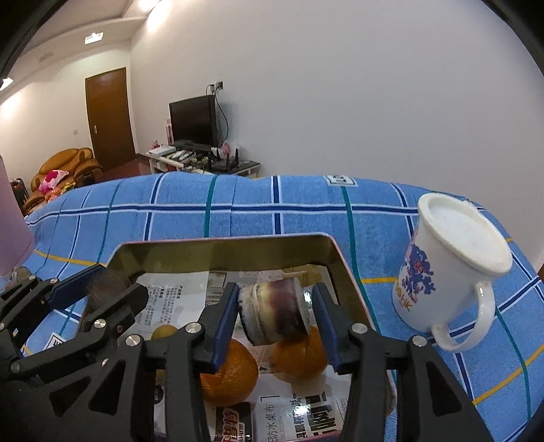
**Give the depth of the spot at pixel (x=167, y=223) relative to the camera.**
I'd say 22 centimetres.

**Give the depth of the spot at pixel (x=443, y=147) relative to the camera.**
I'd say 66 centimetres.

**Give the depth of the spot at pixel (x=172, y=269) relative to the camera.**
I'd say 19 centimetres.

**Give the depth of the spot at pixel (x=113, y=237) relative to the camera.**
I'd say 21 centimetres.

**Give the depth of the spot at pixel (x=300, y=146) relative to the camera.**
I'd say 119 centimetres.

